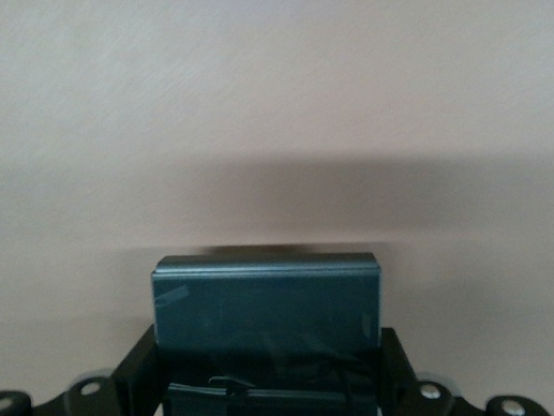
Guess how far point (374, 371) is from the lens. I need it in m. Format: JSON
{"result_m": 0.136}
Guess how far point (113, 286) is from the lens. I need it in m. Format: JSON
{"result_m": 0.176}
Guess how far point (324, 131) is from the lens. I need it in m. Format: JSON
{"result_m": 0.163}
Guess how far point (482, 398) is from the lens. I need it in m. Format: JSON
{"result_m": 0.186}
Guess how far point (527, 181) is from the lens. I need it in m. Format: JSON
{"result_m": 0.167}
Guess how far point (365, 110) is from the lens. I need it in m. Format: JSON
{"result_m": 0.162}
